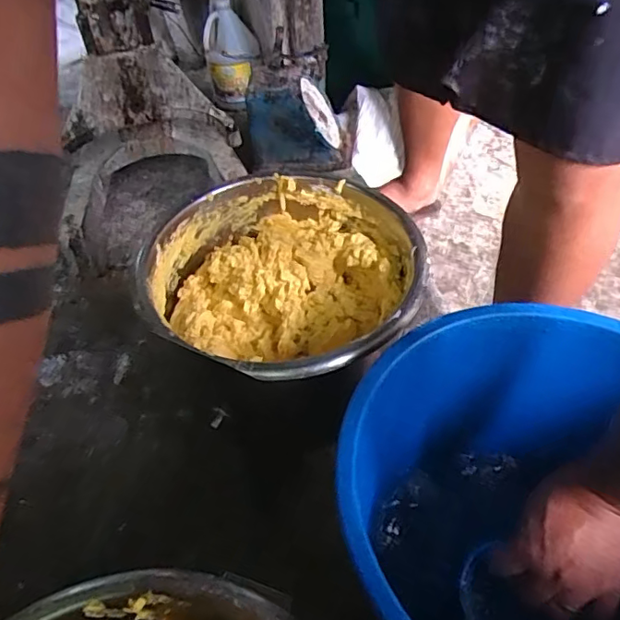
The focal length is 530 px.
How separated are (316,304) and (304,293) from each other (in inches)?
0.83

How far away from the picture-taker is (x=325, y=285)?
728 millimetres

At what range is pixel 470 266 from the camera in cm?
139.8

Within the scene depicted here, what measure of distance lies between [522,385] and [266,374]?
0.274 meters

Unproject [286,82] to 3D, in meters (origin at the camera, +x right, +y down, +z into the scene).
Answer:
(-0.053, -0.502, 1.146)

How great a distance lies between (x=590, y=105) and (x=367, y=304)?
0.368 meters

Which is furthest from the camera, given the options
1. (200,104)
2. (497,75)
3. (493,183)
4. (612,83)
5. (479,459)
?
(493,183)

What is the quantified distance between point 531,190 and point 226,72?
3.635 ft

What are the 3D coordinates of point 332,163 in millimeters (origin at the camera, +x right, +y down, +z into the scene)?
(53, -353, 1269)

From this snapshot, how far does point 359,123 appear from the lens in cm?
139.1

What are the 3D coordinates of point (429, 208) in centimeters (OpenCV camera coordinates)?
(25.8, -22.1, 116.6)

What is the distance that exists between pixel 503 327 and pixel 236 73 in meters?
1.172

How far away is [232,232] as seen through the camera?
797 millimetres

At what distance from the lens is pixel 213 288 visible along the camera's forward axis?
731 mm

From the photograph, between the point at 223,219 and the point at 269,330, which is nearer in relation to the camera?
the point at 269,330

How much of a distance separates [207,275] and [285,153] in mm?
630

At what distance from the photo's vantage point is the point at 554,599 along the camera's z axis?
0.482m

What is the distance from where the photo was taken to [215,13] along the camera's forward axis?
137.9 centimetres

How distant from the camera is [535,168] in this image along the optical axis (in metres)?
0.519

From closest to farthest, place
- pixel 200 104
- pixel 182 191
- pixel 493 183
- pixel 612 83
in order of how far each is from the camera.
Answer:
1. pixel 612 83
2. pixel 200 104
3. pixel 182 191
4. pixel 493 183

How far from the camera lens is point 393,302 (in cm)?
64.6

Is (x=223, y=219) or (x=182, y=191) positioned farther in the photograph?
(x=182, y=191)

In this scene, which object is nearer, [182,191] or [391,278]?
[391,278]
